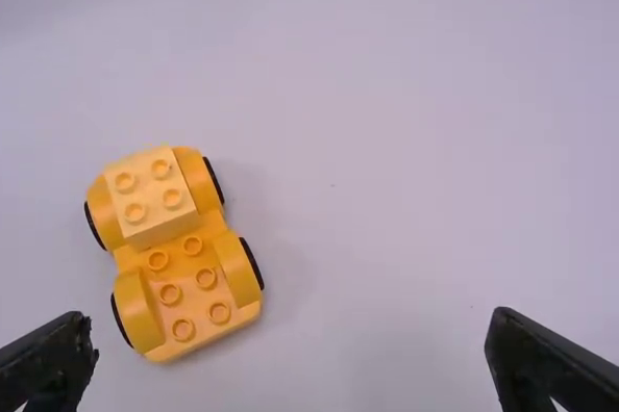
How far are the fingers' ends from the car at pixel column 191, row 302 (cm)?
=> 9 centimeters.
